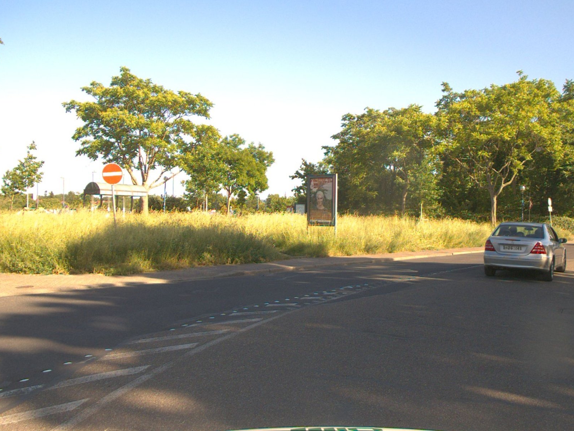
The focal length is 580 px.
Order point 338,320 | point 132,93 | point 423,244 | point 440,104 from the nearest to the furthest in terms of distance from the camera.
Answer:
1. point 338,320
2. point 423,244
3. point 132,93
4. point 440,104

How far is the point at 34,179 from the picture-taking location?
123ft

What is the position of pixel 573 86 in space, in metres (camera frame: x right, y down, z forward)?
(23.13, -9.97, 46.04)

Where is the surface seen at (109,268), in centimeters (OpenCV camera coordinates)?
(-447, 128, 1473)

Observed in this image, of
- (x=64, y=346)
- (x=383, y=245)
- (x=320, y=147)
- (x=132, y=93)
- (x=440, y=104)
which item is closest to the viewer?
(x=64, y=346)

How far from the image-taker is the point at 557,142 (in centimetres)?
4184

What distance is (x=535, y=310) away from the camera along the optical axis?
10.2 meters

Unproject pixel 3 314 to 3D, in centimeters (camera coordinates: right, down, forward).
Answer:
(-413, 137, 860)

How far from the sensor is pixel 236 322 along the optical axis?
8286 millimetres

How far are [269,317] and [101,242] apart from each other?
843cm

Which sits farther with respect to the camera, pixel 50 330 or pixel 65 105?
pixel 65 105

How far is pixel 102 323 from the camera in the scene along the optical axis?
8.06 metres

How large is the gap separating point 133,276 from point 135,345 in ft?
25.6

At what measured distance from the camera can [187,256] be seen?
53.8 feet

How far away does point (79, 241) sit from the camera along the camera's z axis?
15181mm

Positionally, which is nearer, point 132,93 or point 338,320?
point 338,320

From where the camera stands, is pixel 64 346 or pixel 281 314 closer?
pixel 64 346

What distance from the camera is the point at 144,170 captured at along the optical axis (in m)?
47.6

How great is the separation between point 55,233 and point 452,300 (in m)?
11.5

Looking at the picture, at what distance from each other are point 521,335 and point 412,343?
6.11ft

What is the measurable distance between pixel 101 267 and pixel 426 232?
1703 centimetres

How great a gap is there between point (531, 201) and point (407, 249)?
128 ft

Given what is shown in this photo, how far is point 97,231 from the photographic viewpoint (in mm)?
17653
